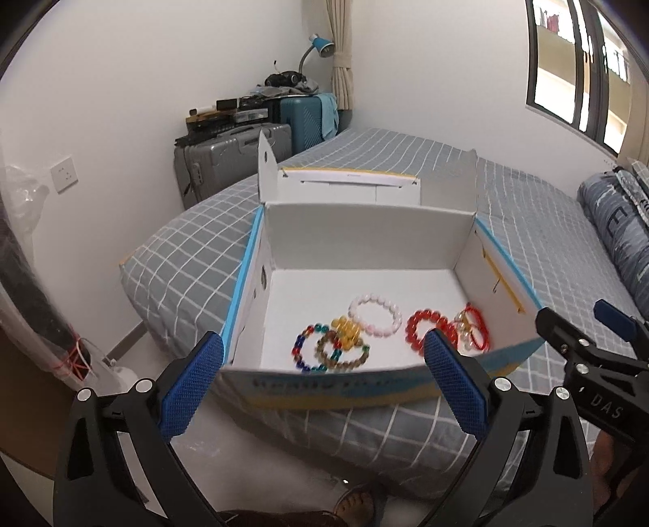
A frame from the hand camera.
Question: How far away does the open box near 365,227 sit from the point where this was shot?
Answer: approximately 356 mm

Question: Work out how far the surface at 258,230 is from the camera's viewpoint.
Answer: approximately 291 mm

Question: distance from the open box near 365,227 to the bed near 506,202?
Answer: approximately 793 mm

Question: I want to know how far the surface at 506,338 is from the camera.
Answer: approximately 264 mm

